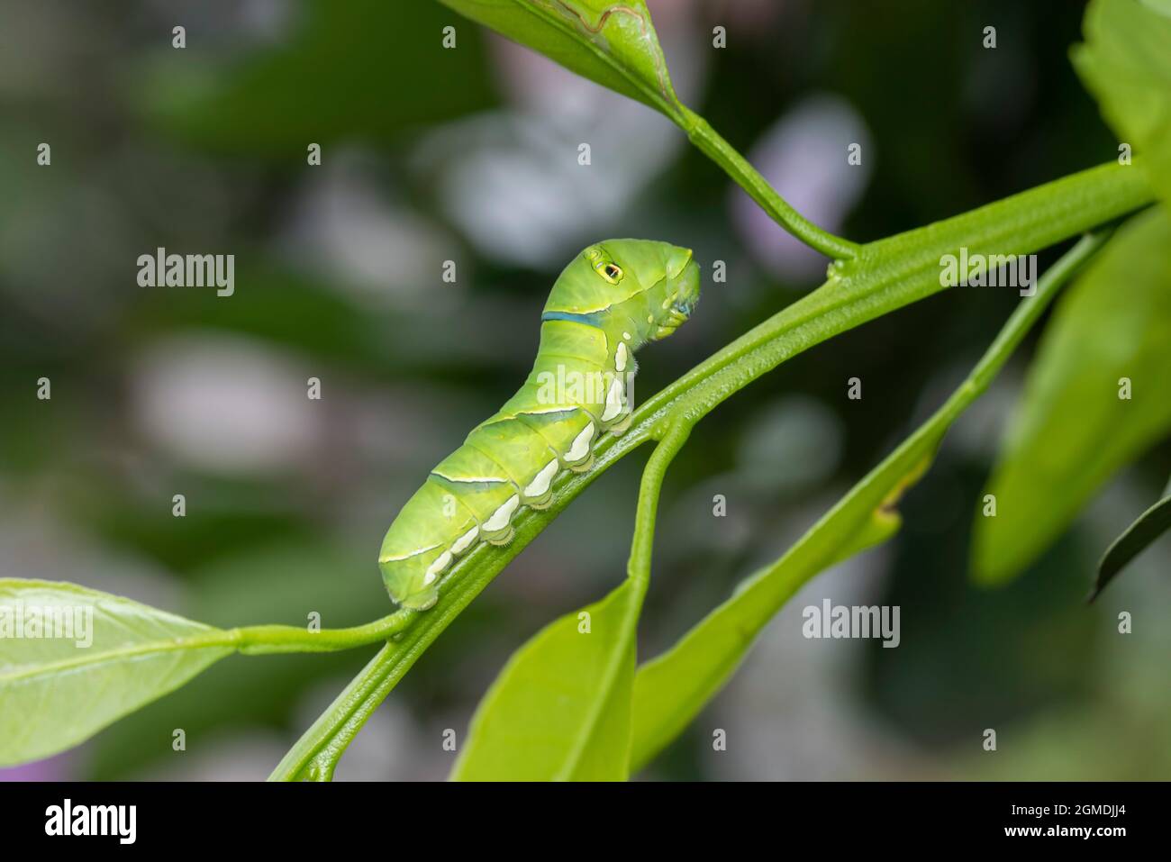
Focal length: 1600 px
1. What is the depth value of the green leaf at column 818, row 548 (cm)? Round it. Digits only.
13
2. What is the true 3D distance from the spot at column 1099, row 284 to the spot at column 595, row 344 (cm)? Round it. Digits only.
4
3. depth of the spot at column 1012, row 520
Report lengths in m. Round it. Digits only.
0.15
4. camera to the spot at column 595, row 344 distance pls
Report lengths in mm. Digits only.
146
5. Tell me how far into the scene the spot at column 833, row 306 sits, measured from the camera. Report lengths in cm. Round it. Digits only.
12
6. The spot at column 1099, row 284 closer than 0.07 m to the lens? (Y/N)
N
